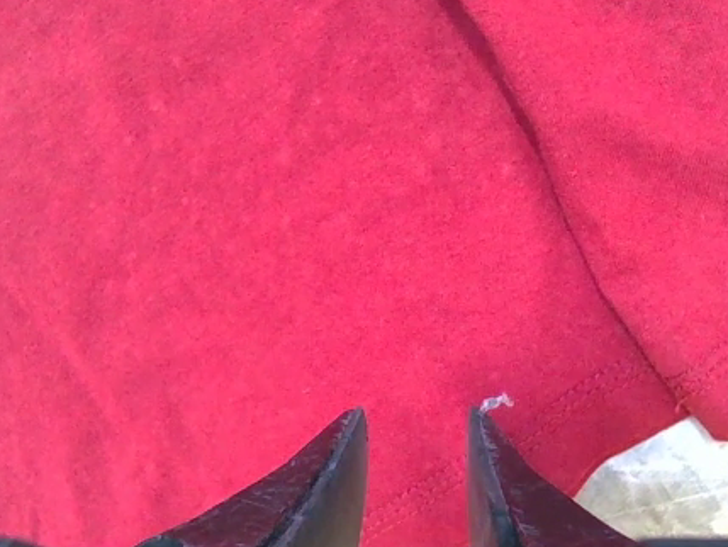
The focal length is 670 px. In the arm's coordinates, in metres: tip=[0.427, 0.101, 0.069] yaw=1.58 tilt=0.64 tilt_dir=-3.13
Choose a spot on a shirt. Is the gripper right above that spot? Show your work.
Shirt: at (221, 196)
Spot straight below the gripper: (421, 364)
Offset right in the picture ≈ -0.058 m
Offset up in the picture ≈ 0.050 m
Picture right, in the arm's axes = (cos(yaw), sin(yaw)) = (cos(1.58), sin(1.58)) = (-0.009, 1.000)
Picture up, in the arm's axes = (-sin(yaw), cos(yaw)) = (-1.000, -0.009)
Move = offset right × picture right + offset up × picture up = -0.058 × (-0.009, 1.000) + 0.050 × (-1.000, -0.009) = (-0.049, -0.058) m
New position = tip + move = (0.427, 0.101) + (-0.049, -0.058) = (0.378, 0.043) m
Length of the move = √((-0.049)² + (-0.058)²) = 0.076 m
Lined up (within 0.02 m)? 0.076 ≥ 0.02, so no
